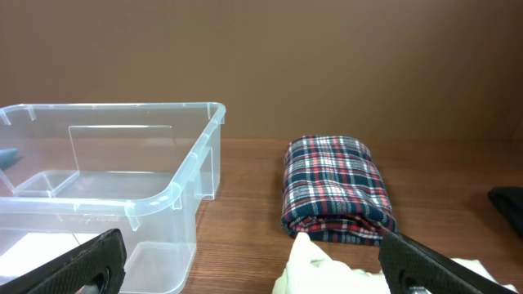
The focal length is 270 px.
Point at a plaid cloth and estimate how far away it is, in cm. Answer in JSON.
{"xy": [337, 204], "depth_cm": 32.3}
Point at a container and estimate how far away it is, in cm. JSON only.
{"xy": [113, 166], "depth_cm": 50.2}
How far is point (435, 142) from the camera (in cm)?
59.5
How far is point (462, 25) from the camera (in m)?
0.506
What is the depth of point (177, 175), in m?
0.262
